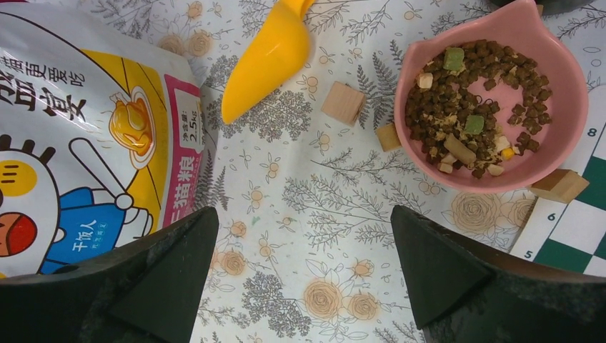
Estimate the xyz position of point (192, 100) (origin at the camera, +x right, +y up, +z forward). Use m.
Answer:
(-0.113, 0.074, 0.306)

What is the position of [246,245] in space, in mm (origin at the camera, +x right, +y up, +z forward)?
(-65, -78, 342)

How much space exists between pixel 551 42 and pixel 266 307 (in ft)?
1.126

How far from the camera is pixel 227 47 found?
0.340 m

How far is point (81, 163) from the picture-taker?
8.50 inches

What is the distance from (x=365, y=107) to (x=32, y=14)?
0.259 m

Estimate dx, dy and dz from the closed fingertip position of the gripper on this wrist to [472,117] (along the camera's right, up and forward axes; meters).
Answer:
(0.129, 0.063, 0.087)

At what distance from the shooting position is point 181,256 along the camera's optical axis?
10.8cm

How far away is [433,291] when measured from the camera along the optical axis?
103 mm

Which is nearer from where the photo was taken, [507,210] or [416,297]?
[416,297]

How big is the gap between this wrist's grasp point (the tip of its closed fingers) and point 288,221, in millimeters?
182

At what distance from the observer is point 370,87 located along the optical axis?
0.982 feet

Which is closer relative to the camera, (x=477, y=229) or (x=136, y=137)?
(x=136, y=137)

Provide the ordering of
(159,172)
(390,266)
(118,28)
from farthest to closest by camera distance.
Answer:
(118,28), (390,266), (159,172)

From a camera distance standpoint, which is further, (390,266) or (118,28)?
(118,28)

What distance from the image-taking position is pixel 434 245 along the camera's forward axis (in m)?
0.102

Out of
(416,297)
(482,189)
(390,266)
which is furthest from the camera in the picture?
(390,266)

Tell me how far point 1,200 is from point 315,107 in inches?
9.78

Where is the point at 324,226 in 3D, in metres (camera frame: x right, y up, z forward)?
(0.019, -0.052, 0.317)

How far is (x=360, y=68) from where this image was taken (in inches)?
11.86

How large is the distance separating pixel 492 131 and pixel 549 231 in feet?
0.333

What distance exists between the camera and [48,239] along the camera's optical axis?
20.9 cm

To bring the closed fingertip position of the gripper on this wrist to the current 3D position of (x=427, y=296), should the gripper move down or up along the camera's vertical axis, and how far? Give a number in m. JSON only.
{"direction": "down", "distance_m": 0.024}

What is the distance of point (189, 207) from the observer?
0.324 m

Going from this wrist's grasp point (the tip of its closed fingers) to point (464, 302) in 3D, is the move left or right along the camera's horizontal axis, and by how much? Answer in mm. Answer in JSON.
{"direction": "right", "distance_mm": 43}

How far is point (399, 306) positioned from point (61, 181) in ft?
0.983

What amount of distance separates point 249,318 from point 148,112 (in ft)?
0.786
